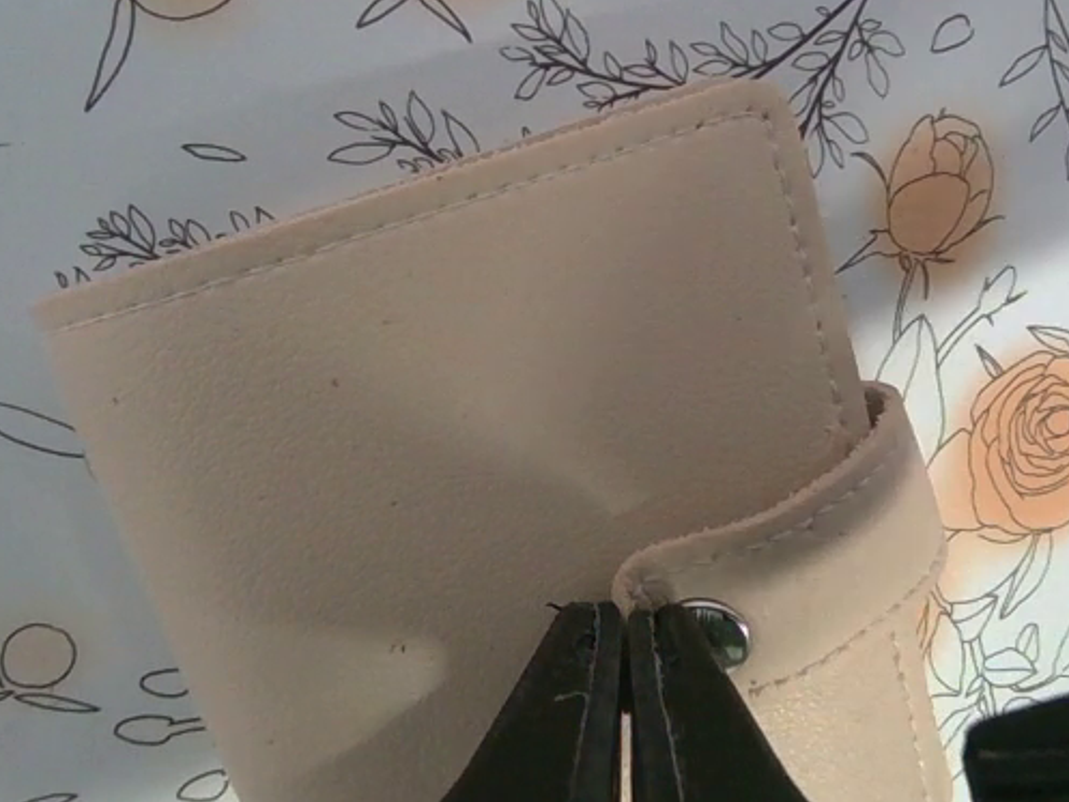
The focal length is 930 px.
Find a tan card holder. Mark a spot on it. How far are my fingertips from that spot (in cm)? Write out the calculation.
Where the fingertips would meet: at (628, 654), depth ≈ 9.5 cm
Tan card holder: at (482, 396), depth ≈ 9.2 cm
Forward = object depth - fingertip depth = 9.2 - 9.5 = -0.3 cm
Right of the fingertips ≈ -1.4 cm
Down from the fingertips ≈ -2.7 cm
Straight-line distance = √(forward² + right² + down²) = √((-0.3)² + (-1.4)² + (-2.7)²) = 3.1 cm
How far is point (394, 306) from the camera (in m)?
0.089
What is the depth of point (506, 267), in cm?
9.1
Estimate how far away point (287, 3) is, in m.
0.095
